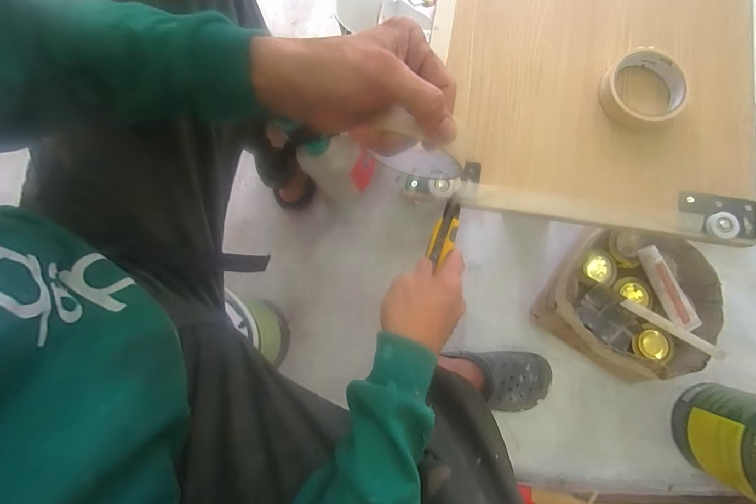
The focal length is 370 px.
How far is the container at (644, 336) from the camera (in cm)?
70.5
